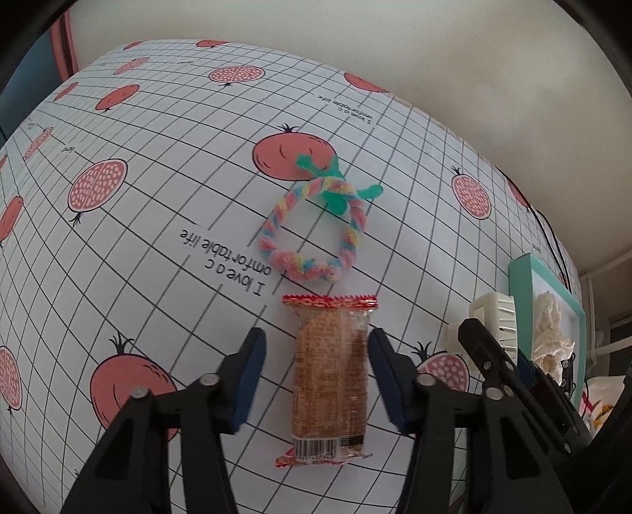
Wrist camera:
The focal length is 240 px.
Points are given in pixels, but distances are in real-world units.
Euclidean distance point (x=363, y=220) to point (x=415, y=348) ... 9.5 centimetres
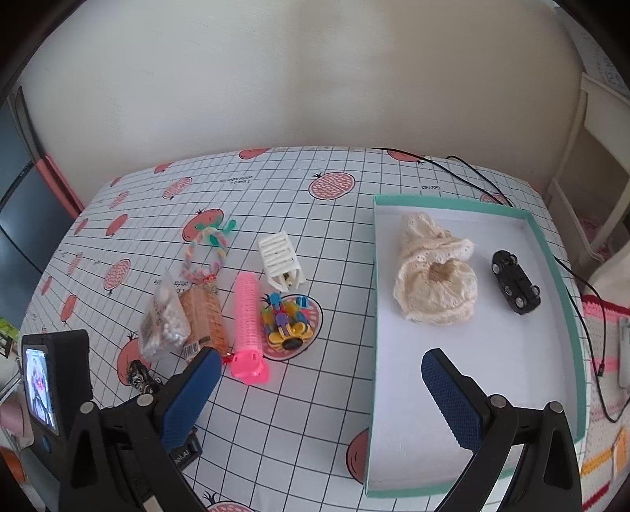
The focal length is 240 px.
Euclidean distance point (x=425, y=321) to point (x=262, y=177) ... 32.9 centimetres
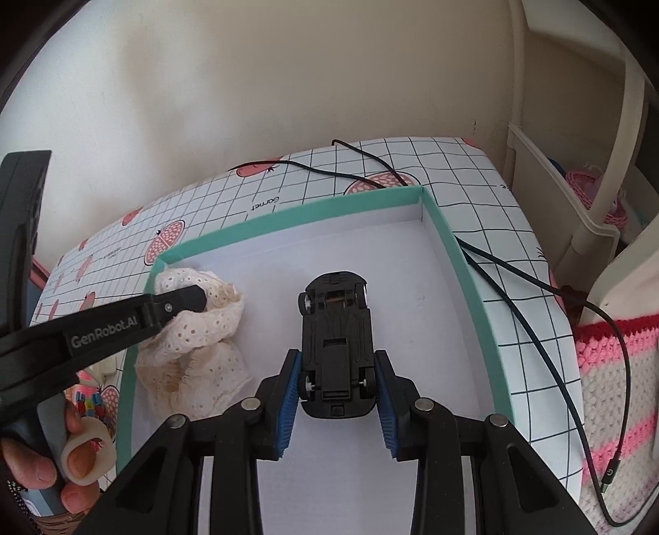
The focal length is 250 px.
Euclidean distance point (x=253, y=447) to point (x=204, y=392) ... 7.4 centimetres
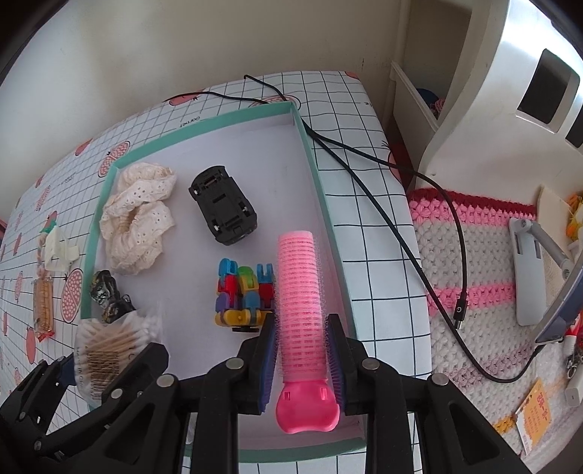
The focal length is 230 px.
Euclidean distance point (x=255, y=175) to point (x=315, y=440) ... 21.8 centimetres
